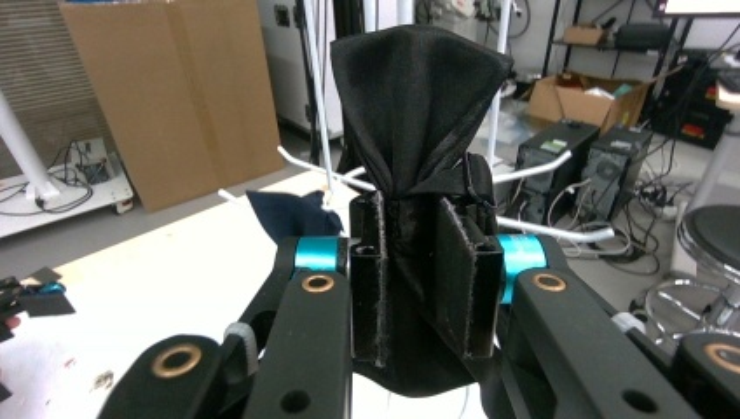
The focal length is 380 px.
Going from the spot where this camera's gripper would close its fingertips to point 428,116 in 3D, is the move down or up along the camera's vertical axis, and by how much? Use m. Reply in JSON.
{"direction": "up", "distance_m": 0.030}

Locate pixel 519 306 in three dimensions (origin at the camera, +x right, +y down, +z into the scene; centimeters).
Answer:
(2.8, 1.8, 7.0)

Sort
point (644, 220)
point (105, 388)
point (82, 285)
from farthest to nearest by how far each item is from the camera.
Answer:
point (644, 220), point (82, 285), point (105, 388)

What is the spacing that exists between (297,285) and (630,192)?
1923 millimetres

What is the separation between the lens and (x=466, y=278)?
79mm

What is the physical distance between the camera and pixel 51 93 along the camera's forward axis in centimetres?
190.5

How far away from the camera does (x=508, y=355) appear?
0.247ft

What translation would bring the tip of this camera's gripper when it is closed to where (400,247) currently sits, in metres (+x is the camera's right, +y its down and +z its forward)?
(0.000, 0.004, -0.008)

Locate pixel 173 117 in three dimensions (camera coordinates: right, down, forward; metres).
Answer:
(-0.911, -0.421, 1.751)

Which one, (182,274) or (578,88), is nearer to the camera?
(182,274)

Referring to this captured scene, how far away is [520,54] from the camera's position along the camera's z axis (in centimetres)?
309.2

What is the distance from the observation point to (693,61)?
6.754 ft

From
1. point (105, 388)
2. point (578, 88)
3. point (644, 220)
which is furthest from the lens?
point (578, 88)

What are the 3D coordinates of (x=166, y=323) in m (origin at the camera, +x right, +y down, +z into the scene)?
(-0.225, 0.127, 0.416)

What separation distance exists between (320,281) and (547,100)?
2.667 meters

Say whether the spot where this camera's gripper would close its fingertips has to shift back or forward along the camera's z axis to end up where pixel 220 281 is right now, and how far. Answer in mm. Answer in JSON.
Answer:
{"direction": "forward", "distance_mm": 358}

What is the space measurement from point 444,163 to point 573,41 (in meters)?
3.122

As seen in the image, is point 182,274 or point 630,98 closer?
point 182,274

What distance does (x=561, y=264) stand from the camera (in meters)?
0.078

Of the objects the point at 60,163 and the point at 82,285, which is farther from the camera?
the point at 60,163

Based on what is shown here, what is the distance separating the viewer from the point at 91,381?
0.360 m

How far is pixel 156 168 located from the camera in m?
1.798

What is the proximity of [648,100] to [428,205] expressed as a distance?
2.826 m

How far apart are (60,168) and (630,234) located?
2754 mm

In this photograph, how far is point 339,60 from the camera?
100 millimetres

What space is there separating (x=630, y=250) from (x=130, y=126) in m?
2.141

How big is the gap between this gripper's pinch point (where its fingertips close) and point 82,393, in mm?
400
